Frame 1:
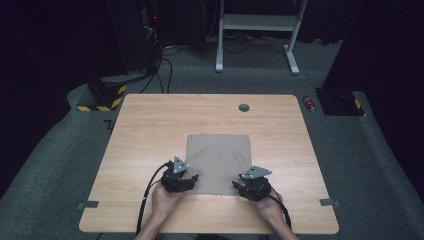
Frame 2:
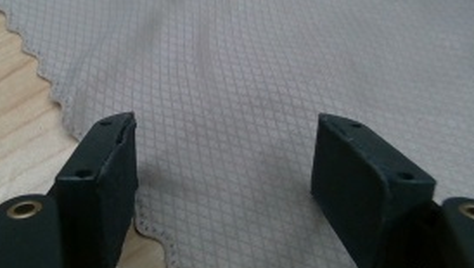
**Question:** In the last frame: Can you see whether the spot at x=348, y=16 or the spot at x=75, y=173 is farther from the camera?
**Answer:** spot at x=348, y=16

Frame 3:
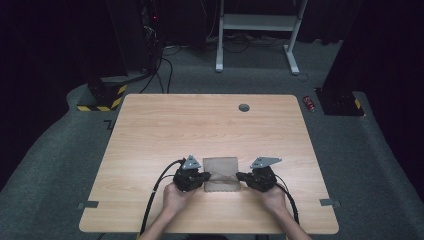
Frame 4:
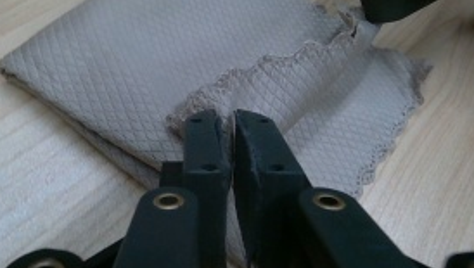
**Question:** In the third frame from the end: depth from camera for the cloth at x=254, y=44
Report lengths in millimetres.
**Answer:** 139

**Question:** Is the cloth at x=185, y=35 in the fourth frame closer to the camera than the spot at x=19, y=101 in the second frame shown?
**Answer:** No

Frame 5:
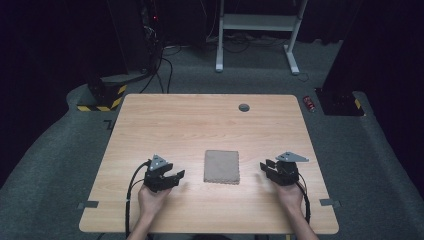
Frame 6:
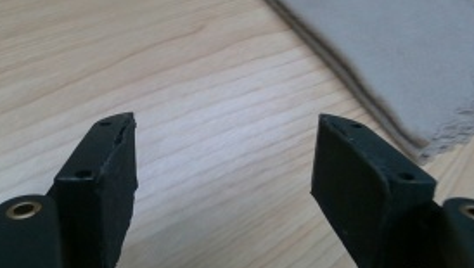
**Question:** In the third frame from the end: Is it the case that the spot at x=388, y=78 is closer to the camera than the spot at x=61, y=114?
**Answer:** No

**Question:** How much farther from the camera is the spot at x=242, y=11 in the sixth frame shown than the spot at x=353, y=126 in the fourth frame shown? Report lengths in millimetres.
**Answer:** 45

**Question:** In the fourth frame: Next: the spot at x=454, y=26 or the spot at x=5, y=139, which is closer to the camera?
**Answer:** spot at x=5, y=139

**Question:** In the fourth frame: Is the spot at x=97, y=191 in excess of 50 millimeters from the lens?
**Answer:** Yes

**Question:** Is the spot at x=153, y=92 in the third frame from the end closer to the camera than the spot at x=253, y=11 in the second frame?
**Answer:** Yes

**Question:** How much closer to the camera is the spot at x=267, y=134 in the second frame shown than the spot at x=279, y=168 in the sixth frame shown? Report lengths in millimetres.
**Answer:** 28

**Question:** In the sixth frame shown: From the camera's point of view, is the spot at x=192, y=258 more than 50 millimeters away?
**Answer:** Yes

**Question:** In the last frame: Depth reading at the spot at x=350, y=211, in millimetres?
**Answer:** 84

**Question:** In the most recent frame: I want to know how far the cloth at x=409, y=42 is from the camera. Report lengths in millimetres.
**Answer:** 212

